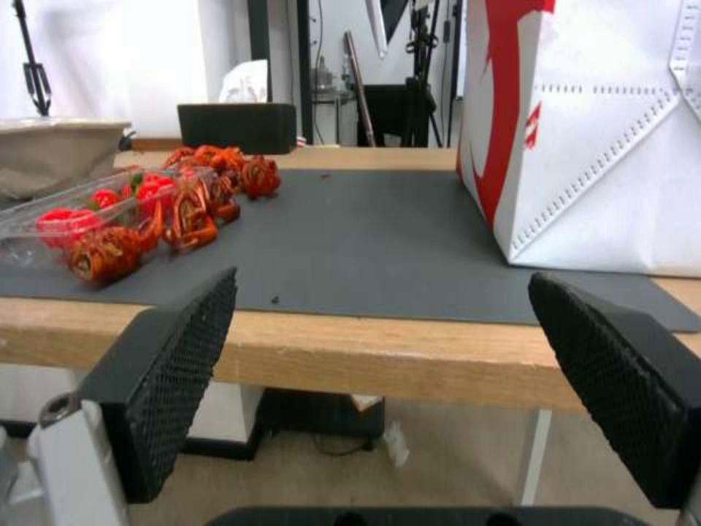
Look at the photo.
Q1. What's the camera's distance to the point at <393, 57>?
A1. Maybe 2.546 m.

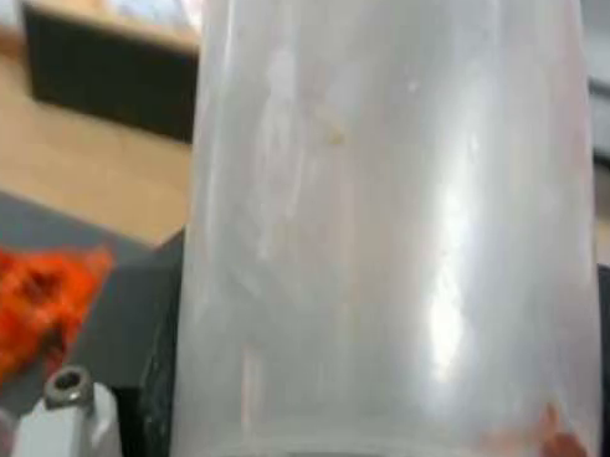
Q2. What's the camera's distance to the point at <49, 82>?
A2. Maybe 0.625 m.

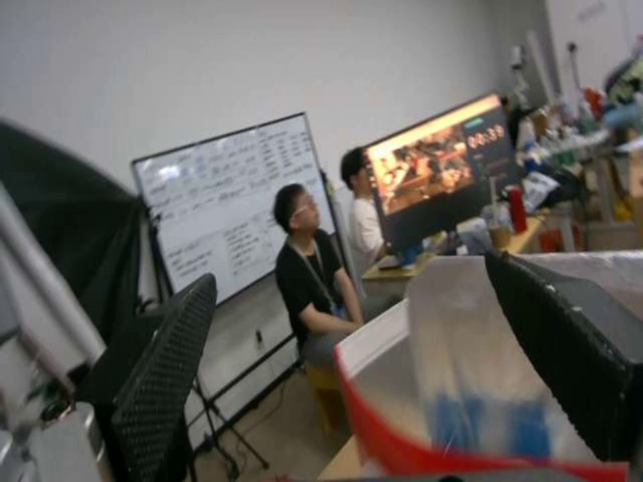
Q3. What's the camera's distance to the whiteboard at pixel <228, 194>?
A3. Maybe 2.457 m.

